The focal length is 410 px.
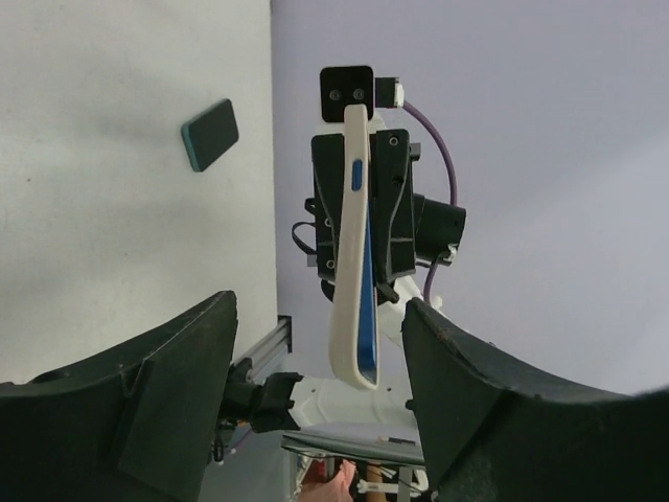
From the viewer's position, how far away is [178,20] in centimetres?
53.8

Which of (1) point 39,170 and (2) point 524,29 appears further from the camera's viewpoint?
(2) point 524,29

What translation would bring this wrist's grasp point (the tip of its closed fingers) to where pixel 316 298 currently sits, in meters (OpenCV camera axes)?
(-0.032, 0.081, 0.796)

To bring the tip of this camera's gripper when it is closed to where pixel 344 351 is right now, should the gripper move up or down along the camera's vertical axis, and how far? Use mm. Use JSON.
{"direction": "down", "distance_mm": 24}

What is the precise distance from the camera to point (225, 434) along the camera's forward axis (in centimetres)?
67.3

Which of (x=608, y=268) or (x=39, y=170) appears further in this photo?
(x=608, y=268)

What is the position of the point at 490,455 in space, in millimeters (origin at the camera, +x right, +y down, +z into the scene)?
(26, 33, 67)

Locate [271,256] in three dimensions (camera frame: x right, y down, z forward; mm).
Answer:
(-128, 2, 868)

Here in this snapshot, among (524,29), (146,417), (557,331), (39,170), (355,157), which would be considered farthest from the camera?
(557,331)

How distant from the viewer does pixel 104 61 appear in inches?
16.82

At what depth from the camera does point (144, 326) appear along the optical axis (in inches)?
20.04

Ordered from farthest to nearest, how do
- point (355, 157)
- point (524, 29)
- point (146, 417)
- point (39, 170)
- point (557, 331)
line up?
point (557, 331), point (524, 29), point (39, 170), point (355, 157), point (146, 417)

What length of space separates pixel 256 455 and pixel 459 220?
701 millimetres

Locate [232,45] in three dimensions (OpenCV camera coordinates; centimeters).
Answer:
(-16.5, -34.7, 67.4)

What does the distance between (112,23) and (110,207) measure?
0.196m

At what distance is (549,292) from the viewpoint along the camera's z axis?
81.5 centimetres

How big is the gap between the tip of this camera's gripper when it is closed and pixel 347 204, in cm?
6.5

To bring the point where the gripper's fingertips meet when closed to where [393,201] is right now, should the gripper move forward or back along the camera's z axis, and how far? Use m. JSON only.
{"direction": "forward", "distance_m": 0.110}

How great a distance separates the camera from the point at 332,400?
2.002ft

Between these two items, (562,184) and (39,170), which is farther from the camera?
(562,184)

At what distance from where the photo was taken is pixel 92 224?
42.6 cm

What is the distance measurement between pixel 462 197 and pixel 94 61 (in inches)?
25.64

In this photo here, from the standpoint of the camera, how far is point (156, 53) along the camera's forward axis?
1.647 feet

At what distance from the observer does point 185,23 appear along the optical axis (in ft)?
1.820

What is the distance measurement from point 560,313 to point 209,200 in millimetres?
701

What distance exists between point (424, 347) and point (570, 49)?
828 mm

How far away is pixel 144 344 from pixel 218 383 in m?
0.041
